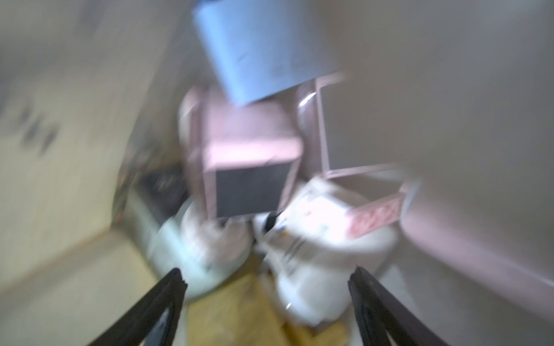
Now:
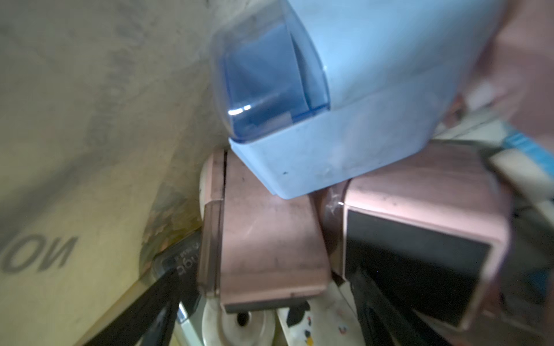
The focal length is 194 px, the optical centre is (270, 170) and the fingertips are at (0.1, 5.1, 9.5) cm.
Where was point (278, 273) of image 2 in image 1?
[258, 141]
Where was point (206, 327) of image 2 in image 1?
[187, 224]
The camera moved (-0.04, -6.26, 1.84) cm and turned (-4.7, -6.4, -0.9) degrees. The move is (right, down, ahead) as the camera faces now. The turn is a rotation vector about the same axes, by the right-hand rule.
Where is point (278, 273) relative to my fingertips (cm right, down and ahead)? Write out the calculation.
In image 1: (258, 141)
Lens distortion: small
With the camera's turn undone = (258, 141) rotated by (4.7, 6.4, 0.9) degrees = (280, 124)
Shift in y = 124 - 273 = -149 px
Pixels from centre = 124 - 170 = -46 px
Depth = (focal length * move down - pixels from centre * move ahead) / shift = (194 * (-6.26) - (-46) * 1.84) / (-149) = (-1214.44 - (-84.64)) / (-149) = -1129.8 / (-149) = 7.6 cm
Right of the camera ~ 0.3 cm
Down from the camera ~ 3.8 cm
From the fingertips = (right, down, depth) - fingertips = (0.3, 3.8, 7.6) - (0.1, 5.1, 9.5) = (0.2, -1.3, -1.9) cm
Between the fingers? no
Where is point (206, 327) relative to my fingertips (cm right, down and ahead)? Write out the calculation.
In image 1: (187, 224)
Lens distortion: small
With the camera's turn undone = (187, 224) rotated by (4.7, 6.4, 0.9) degrees = (212, 204)
Shift in y = 204 - 327 = -123 px
Pixels from centre = 204 - 170 = 34 px
Depth = (focal length * move down - pixels from centre * move ahead) / shift = (194 * (-6.26) - 34 * 1.84) / (-123) = (-1214.44 - 62.56) / (-123) = -1277 / (-123) = 10.4 cm
Right of the camera ~ -3.4 cm
Down from the camera ~ 7.9 cm
From the fingertips = (right, down, depth) - fingertips = (-3.4, 7.9, 10.4) - (0.1, 5.1, 9.5) = (-3.5, 2.8, 0.9) cm
Between the fingers? no
